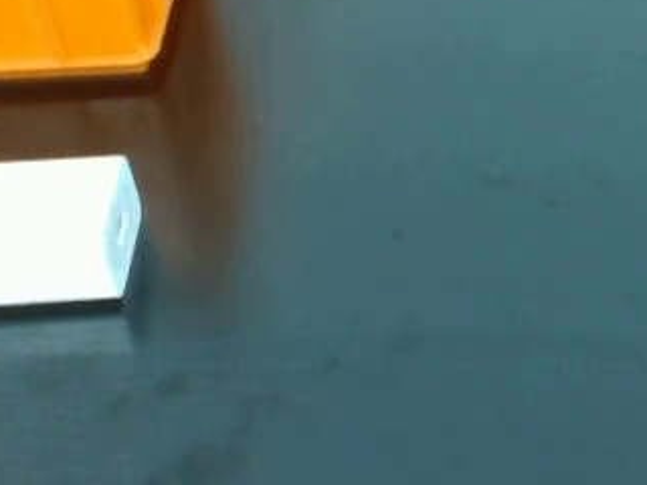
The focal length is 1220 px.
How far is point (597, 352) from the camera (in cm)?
38.9
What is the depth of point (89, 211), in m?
0.410
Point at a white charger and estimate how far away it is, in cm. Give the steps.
Position in the image: (37, 235)
Edges: (33, 160), (42, 303)
Size in the image = sqrt((42 - 33)^2 + (303 - 160)^2) = 143 px
Actual size ≈ 5.0 cm
Depth = focal length * actual size / size in the image = 1220 * 5.0 / 143 = 42.7 cm
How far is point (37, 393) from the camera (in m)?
0.387
